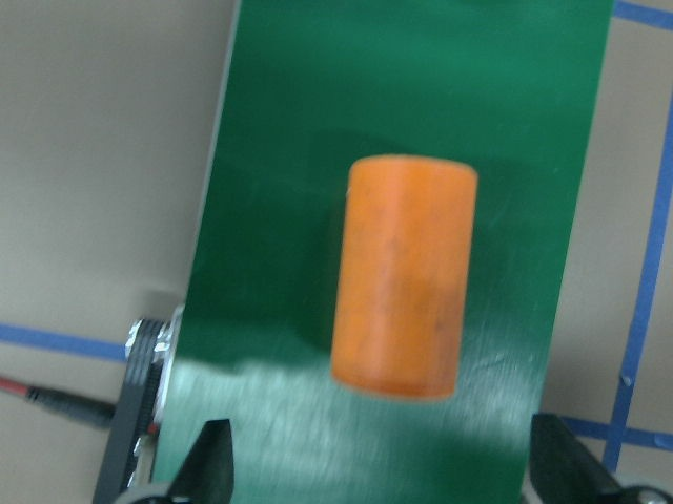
Lateral offset, tool tip to the orange cylinder at pixel (410, 209) (centimetres)? Tell me briefly.
Answer: Roughly 1.2 cm right for the orange cylinder at pixel (410, 209).
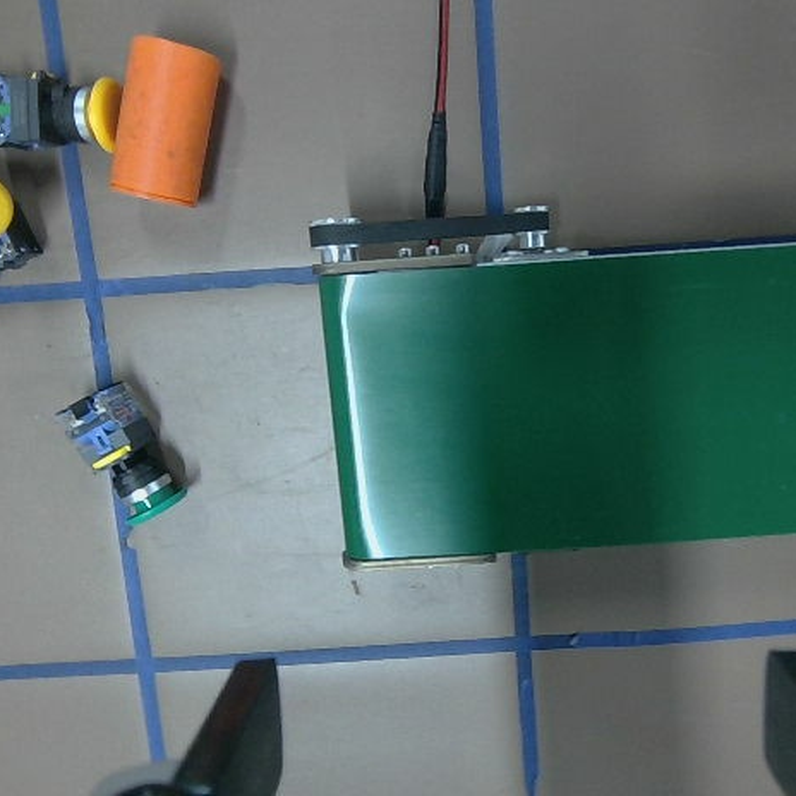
Lateral offset, tool tip to the orange cylinder at pixel (168, 96) (centimetres)? Tell me briefly.
Answer: Roughly 16.2 cm left for the orange cylinder at pixel (168, 96).
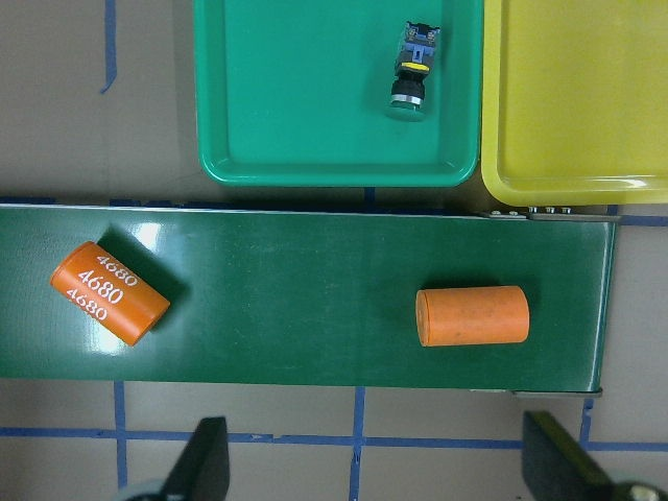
Lateral offset, tool tip to the orange cylinder at pixel (91, 277) (centimetres)? Tell me briefly.
Answer: Roughly 20.6 cm left for the orange cylinder at pixel (91, 277).
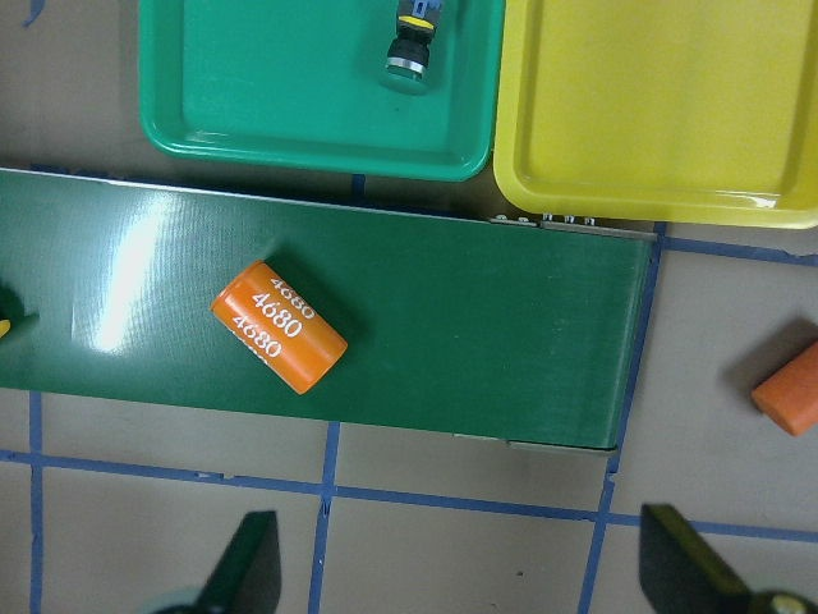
Lateral offset, tool tip to the orange cylinder at pixel (260, 307) (centimetres)? Tell me briefly.
Answer: Roughly 11.0 cm left for the orange cylinder at pixel (260, 307).
